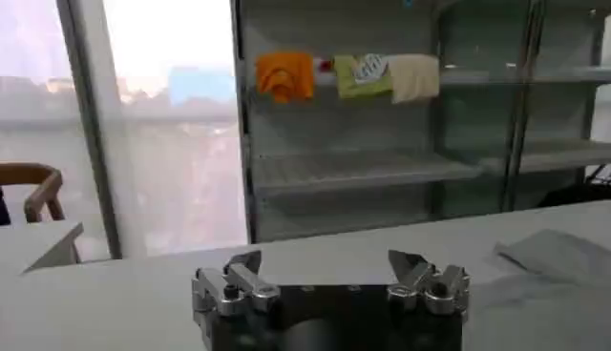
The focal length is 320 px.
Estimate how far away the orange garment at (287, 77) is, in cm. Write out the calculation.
Actual size: about 18.0 cm
Edge pixels: (257, 77), (313, 77)
Size in pixels = 313 - 257 = 56 px
Distance from the camera = focal length * actual size / size in pixels = 320 * 18.0 / 56 = 102.9 cm
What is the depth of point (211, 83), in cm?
149.9
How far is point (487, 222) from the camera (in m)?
0.615
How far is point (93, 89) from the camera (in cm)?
145.1
